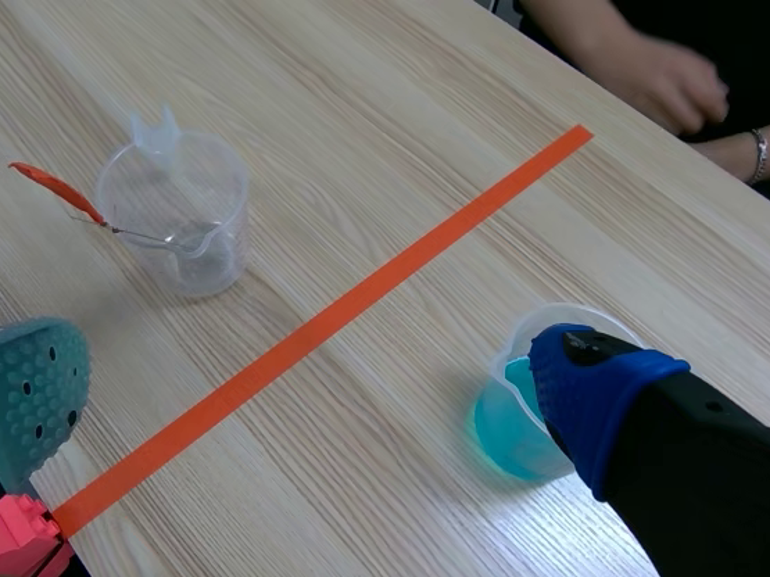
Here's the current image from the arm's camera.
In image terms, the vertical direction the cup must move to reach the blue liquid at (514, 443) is down.
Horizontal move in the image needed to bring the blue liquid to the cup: left.
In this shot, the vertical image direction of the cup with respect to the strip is up.
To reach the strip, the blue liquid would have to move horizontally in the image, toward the left.
